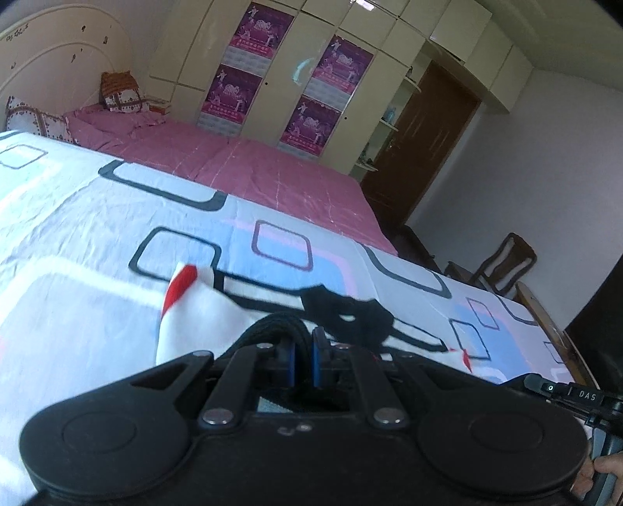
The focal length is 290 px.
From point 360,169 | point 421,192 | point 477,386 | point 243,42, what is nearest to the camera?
point 477,386

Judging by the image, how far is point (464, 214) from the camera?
2.679 metres

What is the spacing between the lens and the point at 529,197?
1.916 meters

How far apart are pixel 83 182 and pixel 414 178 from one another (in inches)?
132.09

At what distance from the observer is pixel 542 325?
4.372 ft

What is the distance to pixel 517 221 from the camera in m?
2.021

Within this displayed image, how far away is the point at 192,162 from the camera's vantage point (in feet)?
4.011

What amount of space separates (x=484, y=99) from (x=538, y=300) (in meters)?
2.273

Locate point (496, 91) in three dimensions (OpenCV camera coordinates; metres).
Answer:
(1.958, -1.758, 2.065)

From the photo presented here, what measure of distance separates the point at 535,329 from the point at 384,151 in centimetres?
258.9

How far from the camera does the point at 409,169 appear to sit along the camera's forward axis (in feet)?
10.059

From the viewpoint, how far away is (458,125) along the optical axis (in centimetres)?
274.8

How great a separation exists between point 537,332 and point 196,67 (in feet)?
8.803

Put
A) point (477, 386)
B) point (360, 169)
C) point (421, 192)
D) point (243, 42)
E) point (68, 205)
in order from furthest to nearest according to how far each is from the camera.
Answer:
point (421, 192)
point (360, 169)
point (243, 42)
point (68, 205)
point (477, 386)

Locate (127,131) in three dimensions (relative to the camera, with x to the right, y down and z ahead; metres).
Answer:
(-0.918, -0.687, 1.188)

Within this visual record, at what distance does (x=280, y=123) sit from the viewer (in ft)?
7.268

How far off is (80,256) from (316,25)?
2.392 meters

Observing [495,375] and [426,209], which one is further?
[426,209]

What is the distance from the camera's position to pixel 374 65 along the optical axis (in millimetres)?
1951

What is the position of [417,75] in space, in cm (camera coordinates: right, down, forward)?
(115.9, -191.8, 232.3)

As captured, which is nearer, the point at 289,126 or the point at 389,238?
the point at 289,126

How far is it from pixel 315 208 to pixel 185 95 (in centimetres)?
165.4

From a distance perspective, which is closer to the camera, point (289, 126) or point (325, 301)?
point (325, 301)
